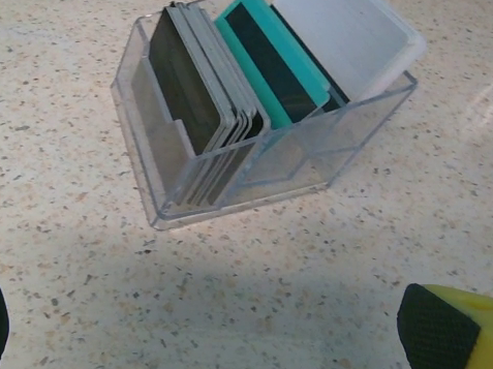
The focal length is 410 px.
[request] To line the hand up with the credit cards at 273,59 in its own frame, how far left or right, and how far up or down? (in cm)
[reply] right 3.4, up 2.9
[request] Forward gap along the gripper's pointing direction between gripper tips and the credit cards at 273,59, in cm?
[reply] 12.3
